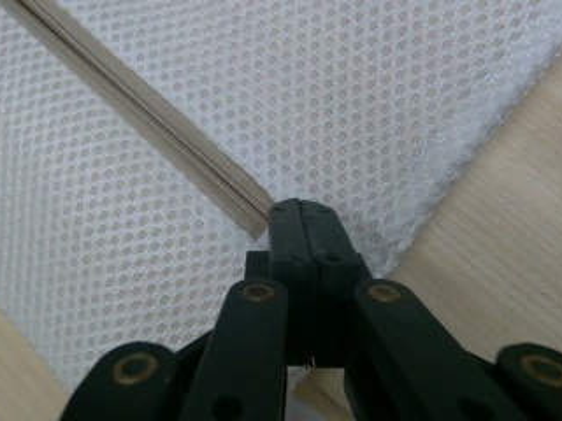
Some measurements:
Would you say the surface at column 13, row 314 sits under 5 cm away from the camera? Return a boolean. False
